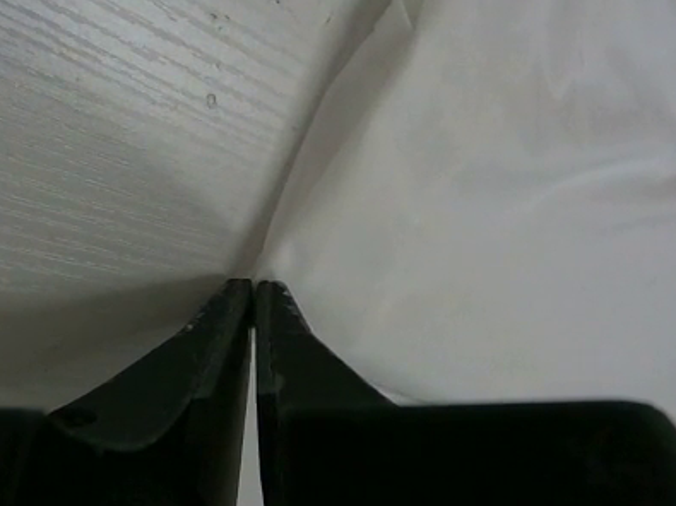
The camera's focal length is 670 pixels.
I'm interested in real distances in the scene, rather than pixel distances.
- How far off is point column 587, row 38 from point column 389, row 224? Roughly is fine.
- About 10 centimeters.
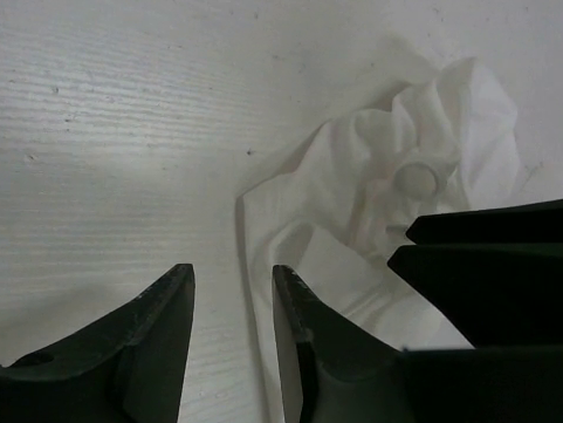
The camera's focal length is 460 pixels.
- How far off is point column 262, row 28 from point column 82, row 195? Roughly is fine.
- About 12 centimeters.
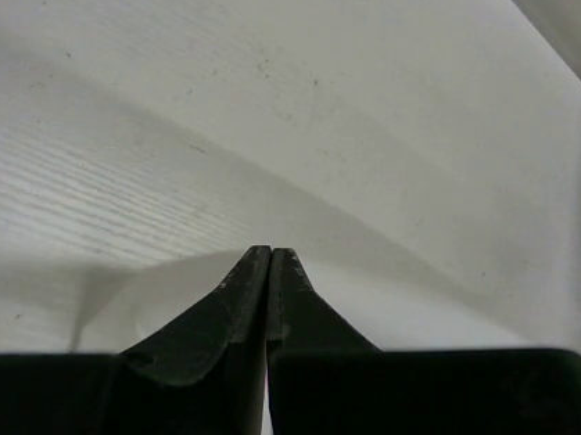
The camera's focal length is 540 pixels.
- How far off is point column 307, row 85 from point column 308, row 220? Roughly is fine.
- About 8 centimeters.
